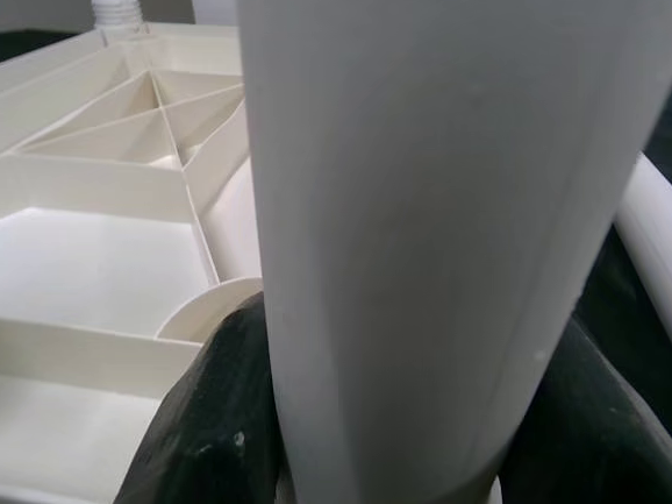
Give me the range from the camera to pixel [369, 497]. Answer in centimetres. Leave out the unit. 6.1
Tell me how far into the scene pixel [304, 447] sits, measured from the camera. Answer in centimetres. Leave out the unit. 6.0
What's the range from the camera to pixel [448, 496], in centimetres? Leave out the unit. 6.1
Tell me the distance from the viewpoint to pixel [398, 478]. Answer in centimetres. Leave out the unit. 5.9
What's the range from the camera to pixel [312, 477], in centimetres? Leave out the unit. 6.2
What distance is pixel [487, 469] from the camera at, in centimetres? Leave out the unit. 6.2
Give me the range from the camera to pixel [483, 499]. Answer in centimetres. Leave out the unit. 6.5
